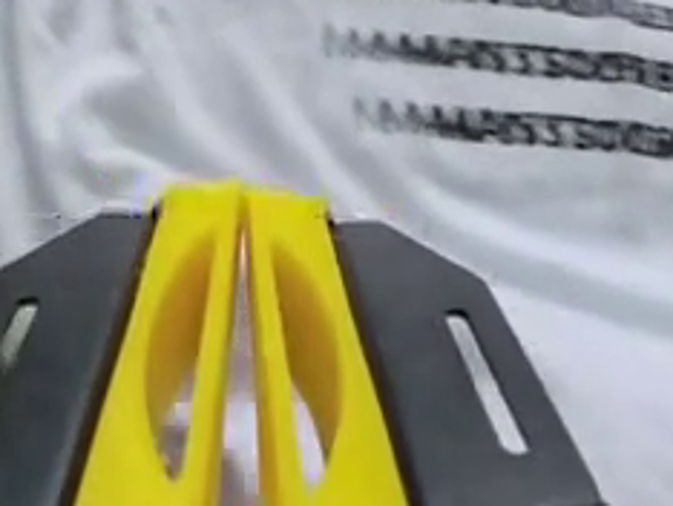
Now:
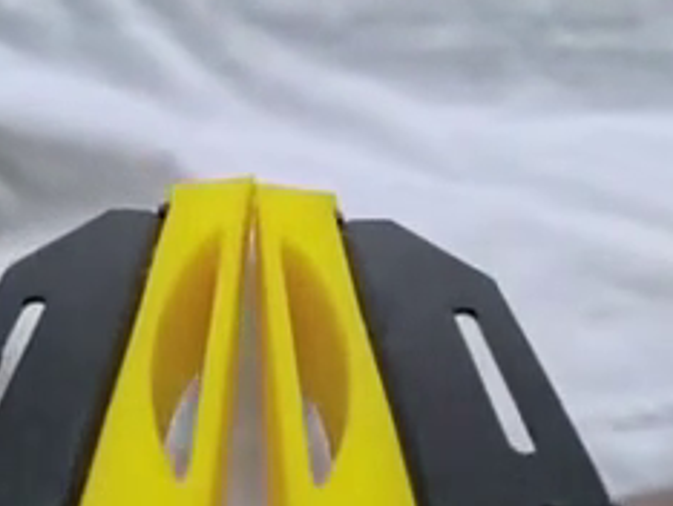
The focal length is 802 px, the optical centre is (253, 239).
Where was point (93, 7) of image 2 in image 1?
[288, 157]
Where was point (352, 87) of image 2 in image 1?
[529, 255]
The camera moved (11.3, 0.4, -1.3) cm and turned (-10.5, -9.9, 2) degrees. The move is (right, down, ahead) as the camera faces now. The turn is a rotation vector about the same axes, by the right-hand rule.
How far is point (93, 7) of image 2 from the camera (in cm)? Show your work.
Same point in image 1: (288, 157)
Lens distortion: too large to triangulate
Estimated depth ≈ 27.1 cm
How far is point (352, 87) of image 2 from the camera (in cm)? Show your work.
Same point in image 1: (529, 255)
Lens distortion: too large to triangulate
Estimated depth ≈ 27.1 cm
